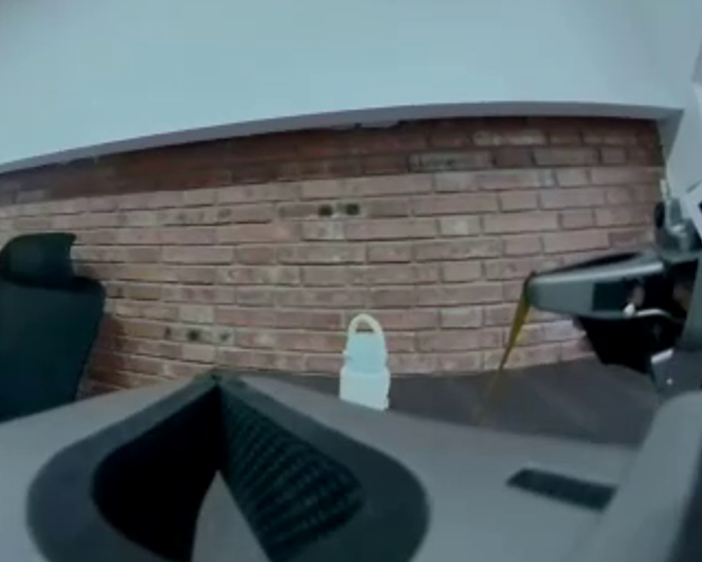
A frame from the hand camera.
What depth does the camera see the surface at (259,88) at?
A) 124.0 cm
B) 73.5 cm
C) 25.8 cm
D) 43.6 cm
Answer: B
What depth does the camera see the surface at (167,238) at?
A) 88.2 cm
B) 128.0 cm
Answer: A
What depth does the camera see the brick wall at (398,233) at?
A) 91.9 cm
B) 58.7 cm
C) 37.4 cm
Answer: A
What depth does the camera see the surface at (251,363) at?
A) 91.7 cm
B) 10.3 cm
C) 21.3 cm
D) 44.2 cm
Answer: A
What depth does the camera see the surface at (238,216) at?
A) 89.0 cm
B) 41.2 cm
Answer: A
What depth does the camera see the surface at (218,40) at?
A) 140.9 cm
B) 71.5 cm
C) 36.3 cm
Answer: B
